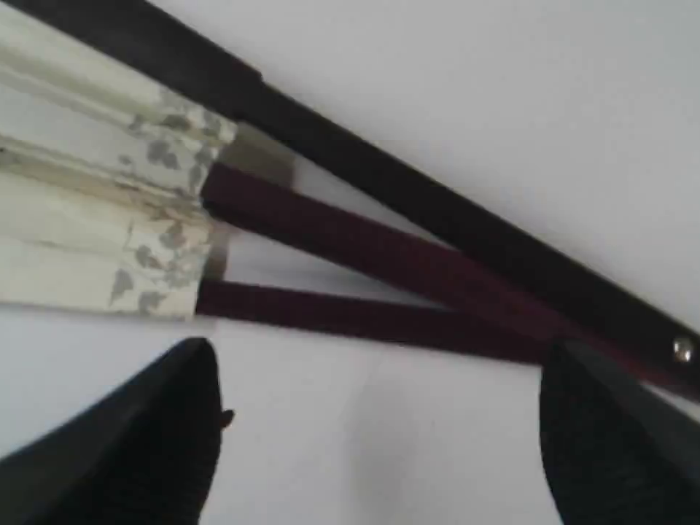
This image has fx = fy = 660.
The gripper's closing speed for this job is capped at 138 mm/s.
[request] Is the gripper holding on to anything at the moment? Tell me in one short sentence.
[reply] No, it doesn't appear to be holding anything.
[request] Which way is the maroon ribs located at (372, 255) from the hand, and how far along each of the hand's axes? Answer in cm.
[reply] Left 0.1 centimetres, then up 1.0 centimetres, then forward 3.8 centimetres.
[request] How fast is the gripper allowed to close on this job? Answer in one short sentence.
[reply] It may close at up to 138 mm/s.
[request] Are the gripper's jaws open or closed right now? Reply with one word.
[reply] Open
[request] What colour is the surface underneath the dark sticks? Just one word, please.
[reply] White
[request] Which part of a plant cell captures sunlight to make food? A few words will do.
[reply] The chloroplast
